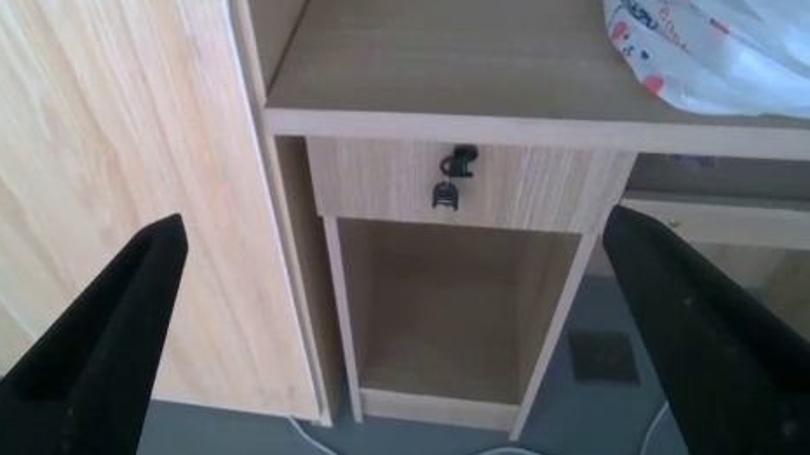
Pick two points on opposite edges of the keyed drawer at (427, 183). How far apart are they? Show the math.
Actual span: about 28.1 cm
Opposite edges: (312, 177), (620, 193)
Span in pixels = sqrt((620 - 312)^2 + (193 - 177)^2) = 308 px
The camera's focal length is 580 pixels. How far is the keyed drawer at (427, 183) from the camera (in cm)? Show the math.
Depth = focal length * actual span / span in pixels = 580 * 28.1 / 308 = 52.9 cm
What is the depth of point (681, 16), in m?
0.431
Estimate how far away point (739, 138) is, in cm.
44.7
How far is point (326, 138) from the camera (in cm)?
51.4
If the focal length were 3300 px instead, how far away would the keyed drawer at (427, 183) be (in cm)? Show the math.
Depth = focal length * actual span / span in pixels = 3300 * 28.1 / 308 = 301.1 cm
